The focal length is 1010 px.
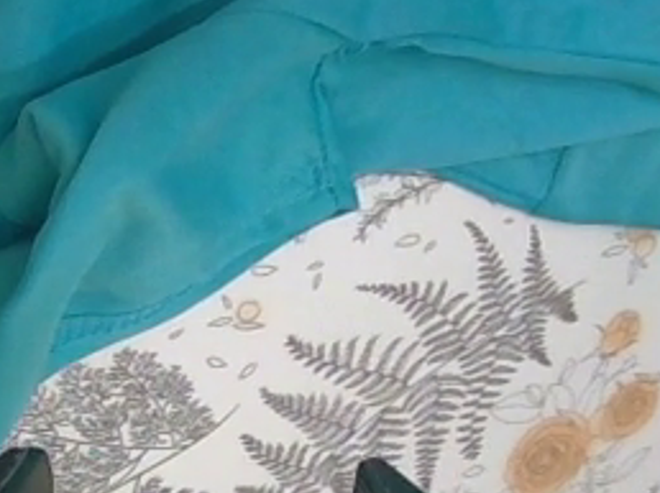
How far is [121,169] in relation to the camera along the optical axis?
0.225 m

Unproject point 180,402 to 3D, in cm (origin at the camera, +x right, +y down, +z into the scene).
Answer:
(-4.8, 5.0, 31.6)

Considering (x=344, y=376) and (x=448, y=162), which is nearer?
(x=448, y=162)

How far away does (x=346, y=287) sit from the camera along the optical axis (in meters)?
0.330

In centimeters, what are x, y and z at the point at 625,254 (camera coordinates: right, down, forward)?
(10.7, 0.4, 38.6)

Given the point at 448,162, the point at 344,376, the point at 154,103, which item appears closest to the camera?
the point at 154,103

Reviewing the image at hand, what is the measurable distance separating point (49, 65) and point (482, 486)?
0.247 meters

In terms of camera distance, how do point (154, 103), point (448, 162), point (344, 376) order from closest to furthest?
point (154, 103) < point (448, 162) < point (344, 376)

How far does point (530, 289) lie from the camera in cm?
37.0

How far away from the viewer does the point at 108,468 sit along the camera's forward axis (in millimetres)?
312

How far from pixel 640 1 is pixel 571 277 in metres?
0.104

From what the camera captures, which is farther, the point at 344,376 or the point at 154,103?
the point at 344,376

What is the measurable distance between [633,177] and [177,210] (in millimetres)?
183

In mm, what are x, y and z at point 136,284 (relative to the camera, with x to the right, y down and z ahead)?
(-49, 10, 249)

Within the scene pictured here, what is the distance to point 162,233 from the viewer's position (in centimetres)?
24.3

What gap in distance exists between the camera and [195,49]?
23.9cm

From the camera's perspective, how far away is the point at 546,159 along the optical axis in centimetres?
34.4

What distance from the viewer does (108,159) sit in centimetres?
22.2

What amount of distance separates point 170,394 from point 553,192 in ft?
0.475

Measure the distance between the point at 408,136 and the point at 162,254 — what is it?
0.092 m

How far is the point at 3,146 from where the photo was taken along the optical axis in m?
0.230

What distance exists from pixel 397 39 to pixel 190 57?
0.061 m
